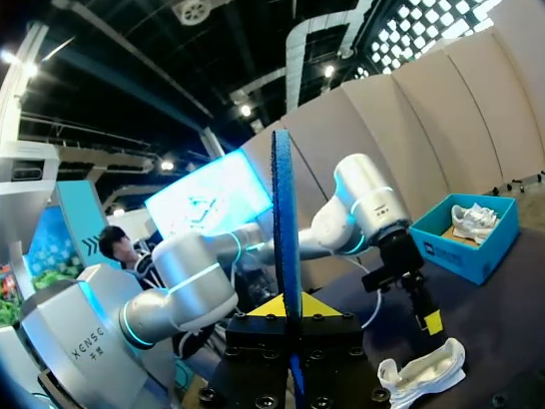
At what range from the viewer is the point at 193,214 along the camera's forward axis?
5.726 feet

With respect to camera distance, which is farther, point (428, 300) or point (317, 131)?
point (317, 131)

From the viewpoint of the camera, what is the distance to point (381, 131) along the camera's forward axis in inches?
66.47

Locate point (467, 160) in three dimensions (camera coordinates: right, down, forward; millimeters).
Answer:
(2074, -533, 1499)

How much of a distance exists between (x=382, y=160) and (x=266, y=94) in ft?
16.296

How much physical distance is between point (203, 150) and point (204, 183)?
451.2 cm

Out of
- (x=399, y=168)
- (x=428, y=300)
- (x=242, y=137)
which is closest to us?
(x=428, y=300)

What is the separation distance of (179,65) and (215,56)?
0.838 m

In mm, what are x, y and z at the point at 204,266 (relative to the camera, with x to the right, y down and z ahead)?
(-129, 113, 363)

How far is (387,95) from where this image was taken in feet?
5.664

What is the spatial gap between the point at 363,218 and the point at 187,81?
5332 mm

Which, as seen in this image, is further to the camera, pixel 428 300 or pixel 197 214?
pixel 197 214

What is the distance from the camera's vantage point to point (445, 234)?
0.675 metres

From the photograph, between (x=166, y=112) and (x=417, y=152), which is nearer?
(x=417, y=152)

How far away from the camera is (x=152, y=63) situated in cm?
307.4

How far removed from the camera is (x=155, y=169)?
17.809ft

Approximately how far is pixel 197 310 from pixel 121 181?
6.459m

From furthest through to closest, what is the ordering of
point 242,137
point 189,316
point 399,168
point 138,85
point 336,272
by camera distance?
point 242,137 > point 138,85 > point 336,272 > point 399,168 > point 189,316

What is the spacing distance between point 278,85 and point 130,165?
481.6cm

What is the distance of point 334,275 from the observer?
2.076 m

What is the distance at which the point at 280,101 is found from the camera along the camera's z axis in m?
5.868

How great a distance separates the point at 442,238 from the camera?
1.636ft

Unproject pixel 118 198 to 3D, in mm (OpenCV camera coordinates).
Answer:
(-4498, -260, 4901)
